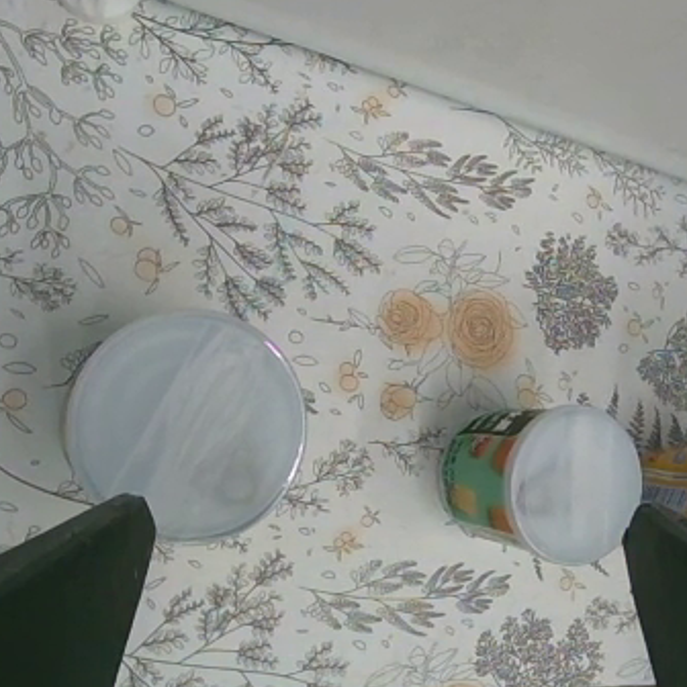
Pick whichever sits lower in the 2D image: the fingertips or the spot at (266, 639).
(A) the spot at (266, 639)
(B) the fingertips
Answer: (A) the spot at (266, 639)
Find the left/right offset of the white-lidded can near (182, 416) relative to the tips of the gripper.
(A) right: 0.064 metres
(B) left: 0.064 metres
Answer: (B) left: 0.064 metres
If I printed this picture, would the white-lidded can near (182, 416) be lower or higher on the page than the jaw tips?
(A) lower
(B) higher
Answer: (B) higher
